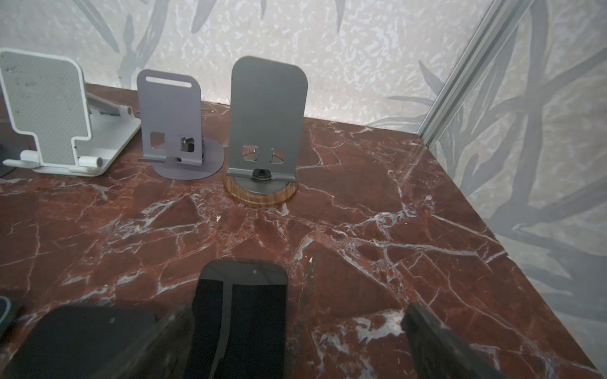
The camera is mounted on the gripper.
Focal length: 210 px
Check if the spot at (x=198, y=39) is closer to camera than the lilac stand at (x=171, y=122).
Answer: No
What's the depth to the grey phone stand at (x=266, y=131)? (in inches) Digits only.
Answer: 8.2
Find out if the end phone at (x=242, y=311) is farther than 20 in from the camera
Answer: No
